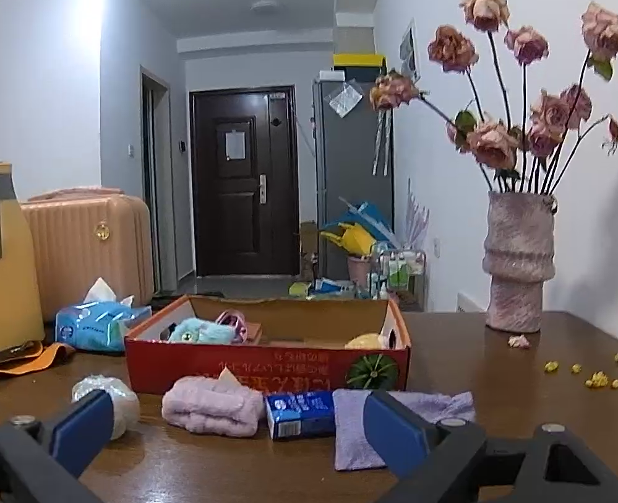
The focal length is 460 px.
The surface at (508, 223) and the purple pouch @ (351, 435): which of them is farther from the lens? Answer: surface at (508, 223)
i need the depth for the surface at (565, 328)
(in centimeters) Just the number. Answer: 75
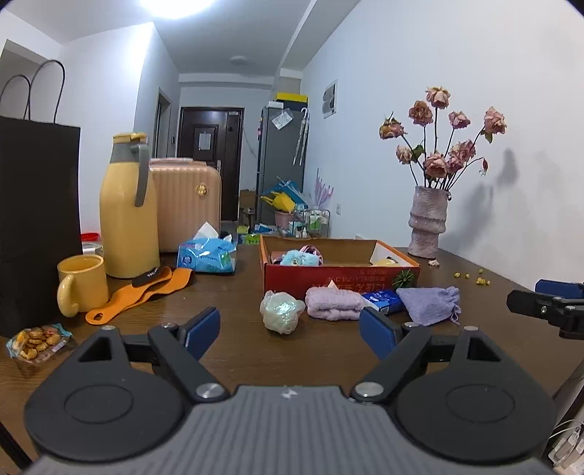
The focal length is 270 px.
The red cardboard box @ (339, 280) and the yellow mug @ (82, 283): which of them is farther from the lens? Answer: red cardboard box
i need the depth for the blue tissue pack @ (383, 300)
(in centimeters) Just the number. Answer: 46
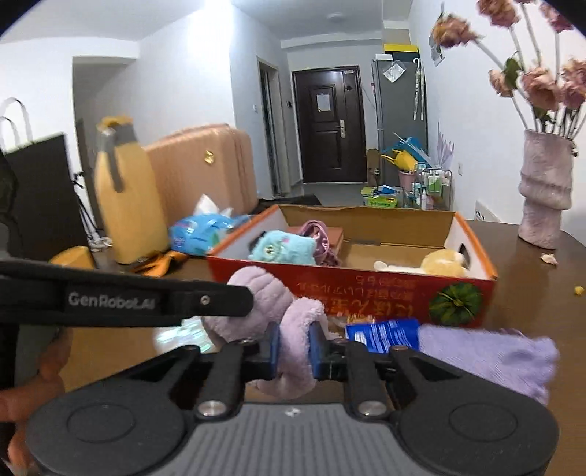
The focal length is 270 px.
The red box @ (366, 289) and the surface at (304, 131): which of them is farther from the lens? Answer: surface at (304, 131)
i need the depth for the surface at (119, 93)
(in centimeters) Just the number. Answer: 257
